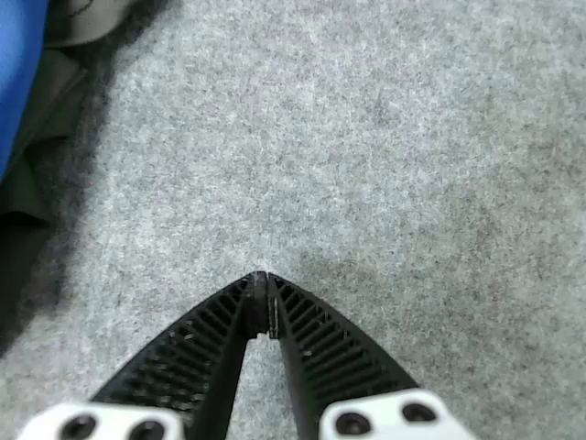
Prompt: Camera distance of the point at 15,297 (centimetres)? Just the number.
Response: 14.9

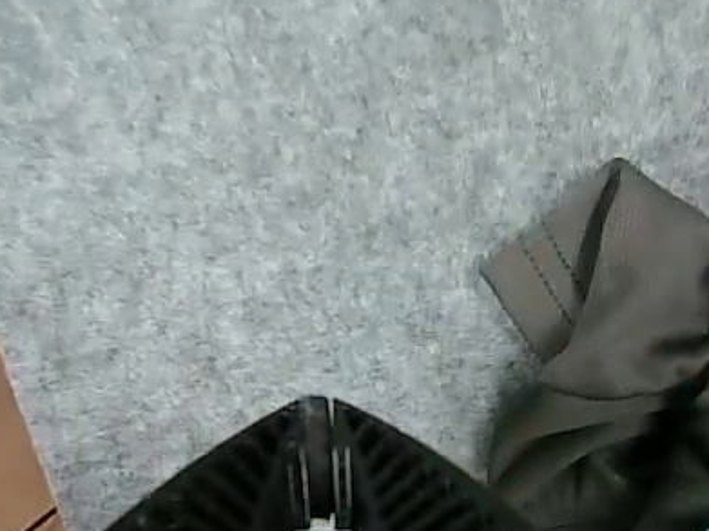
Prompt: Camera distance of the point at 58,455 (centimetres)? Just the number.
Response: 21.8

